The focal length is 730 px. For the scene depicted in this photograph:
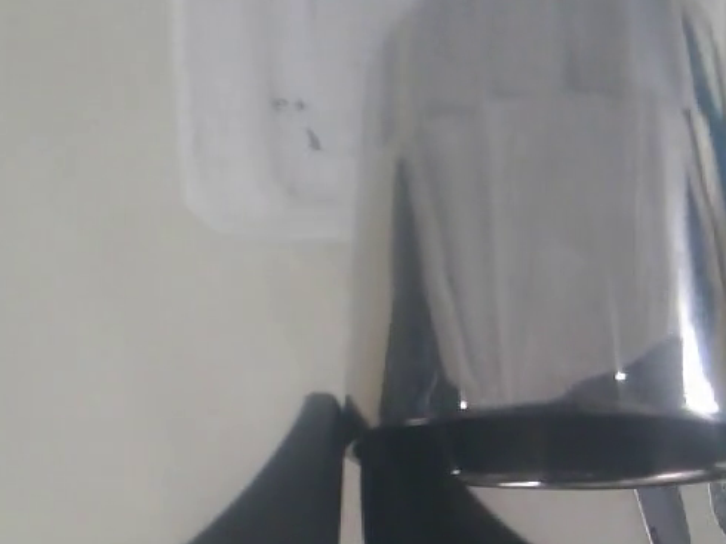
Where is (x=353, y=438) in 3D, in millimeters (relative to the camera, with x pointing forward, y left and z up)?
(102, 1, -23)

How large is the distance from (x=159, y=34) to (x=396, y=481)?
0.913 ft

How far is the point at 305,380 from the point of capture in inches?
12.65

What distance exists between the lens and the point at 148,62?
12.51 inches

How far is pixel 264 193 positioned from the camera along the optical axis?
317 mm

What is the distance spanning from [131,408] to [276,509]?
0.886 ft

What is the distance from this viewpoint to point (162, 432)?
329 mm

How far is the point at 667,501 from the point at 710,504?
0.02 m

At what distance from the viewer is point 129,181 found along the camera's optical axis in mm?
322

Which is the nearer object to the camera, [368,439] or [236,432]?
[368,439]

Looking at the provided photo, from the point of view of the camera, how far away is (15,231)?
0.33m

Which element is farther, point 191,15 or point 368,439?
point 191,15

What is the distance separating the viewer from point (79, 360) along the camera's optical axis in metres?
0.33

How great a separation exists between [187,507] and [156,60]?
199mm

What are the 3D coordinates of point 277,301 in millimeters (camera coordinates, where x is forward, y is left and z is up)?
(320, 37, -13)

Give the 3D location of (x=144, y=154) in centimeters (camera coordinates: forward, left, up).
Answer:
(32.1, 9.6, 5.1)

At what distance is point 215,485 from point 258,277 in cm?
9.6

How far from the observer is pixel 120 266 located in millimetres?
325

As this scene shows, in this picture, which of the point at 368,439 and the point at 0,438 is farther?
the point at 0,438

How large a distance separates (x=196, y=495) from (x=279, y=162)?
154 millimetres

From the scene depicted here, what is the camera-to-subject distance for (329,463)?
93 millimetres
